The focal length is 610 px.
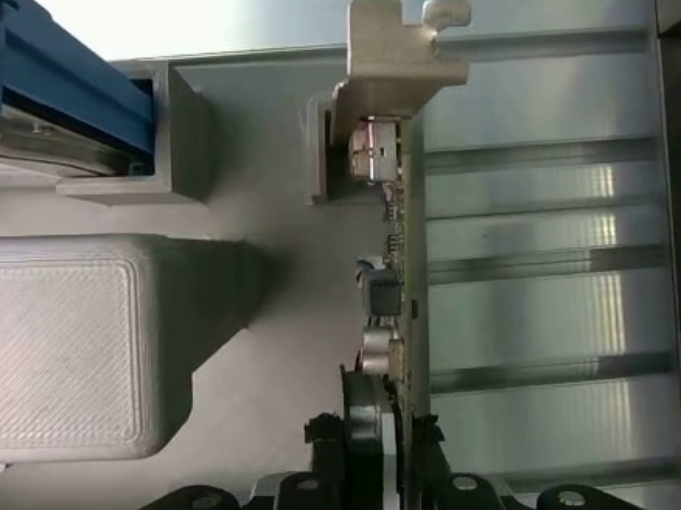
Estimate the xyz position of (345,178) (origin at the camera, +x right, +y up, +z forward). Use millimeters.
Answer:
(2, 26, 210)

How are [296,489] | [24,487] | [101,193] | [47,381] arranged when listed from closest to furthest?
[47,381]
[296,489]
[101,193]
[24,487]

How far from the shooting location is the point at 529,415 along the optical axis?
224mm

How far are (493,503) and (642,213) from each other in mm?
158

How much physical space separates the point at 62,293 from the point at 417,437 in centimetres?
9.2

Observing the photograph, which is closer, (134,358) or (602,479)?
(134,358)

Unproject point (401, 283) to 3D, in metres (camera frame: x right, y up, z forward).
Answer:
(0.015, -0.007, 0.148)

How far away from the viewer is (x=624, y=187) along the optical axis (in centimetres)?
22.1

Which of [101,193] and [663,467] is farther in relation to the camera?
[663,467]

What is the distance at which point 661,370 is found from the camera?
223mm

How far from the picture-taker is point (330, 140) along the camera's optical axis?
0.18 metres

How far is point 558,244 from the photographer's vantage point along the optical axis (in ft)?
0.73

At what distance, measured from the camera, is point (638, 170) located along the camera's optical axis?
221mm

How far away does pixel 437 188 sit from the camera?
22.2 centimetres

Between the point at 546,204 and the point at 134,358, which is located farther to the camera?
the point at 546,204

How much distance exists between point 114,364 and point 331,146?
13.2 cm

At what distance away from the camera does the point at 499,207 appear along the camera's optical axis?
0.22 m

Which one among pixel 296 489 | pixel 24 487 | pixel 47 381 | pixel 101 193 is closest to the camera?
pixel 47 381

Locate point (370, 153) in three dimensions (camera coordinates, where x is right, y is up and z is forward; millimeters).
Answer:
(7, 24, 142)

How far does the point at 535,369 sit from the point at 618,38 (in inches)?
4.91

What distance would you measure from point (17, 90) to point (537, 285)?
0.583 feet

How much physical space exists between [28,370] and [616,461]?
0.701ft

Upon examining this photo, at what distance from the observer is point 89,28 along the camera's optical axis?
22.1 centimetres
